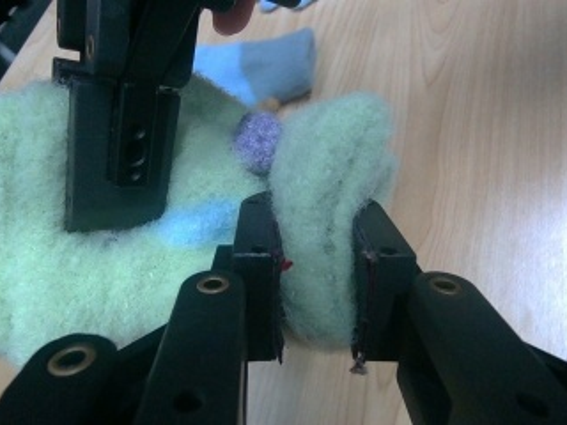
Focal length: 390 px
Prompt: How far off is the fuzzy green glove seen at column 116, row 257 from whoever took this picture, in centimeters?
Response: Around 8.9 cm

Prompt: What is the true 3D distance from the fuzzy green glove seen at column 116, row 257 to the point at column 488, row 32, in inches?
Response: Around 10.8 in

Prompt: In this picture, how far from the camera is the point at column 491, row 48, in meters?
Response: Around 0.252 m

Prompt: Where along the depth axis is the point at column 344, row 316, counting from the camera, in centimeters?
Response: Around 8.1 cm

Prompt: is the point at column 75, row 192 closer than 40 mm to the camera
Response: Nope

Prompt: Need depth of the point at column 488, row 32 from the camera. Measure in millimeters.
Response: Around 258 mm

